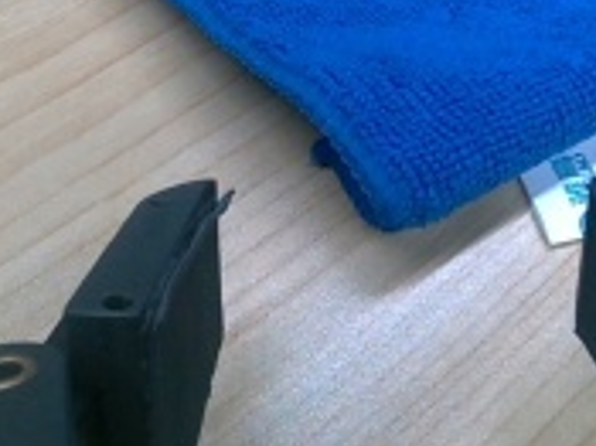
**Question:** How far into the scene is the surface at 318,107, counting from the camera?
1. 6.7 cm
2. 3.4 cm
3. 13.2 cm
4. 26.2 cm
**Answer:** 3

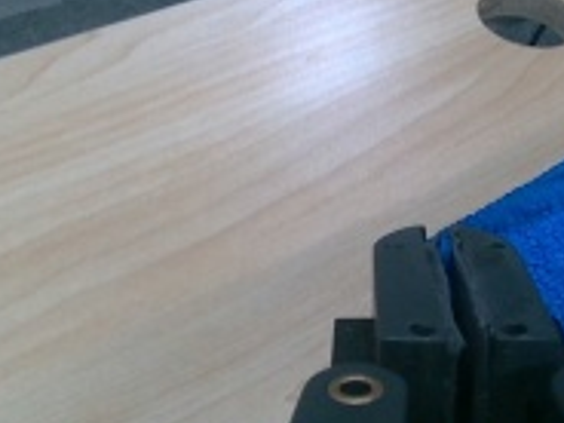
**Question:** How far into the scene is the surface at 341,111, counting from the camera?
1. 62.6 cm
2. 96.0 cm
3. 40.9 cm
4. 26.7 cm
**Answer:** 4

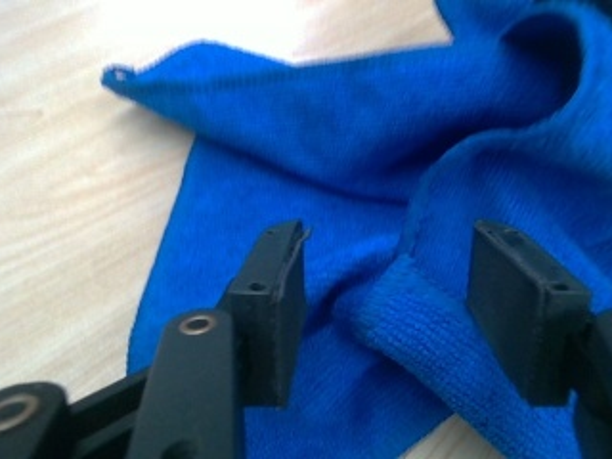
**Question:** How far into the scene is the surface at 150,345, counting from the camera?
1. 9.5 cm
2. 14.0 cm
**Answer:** 2

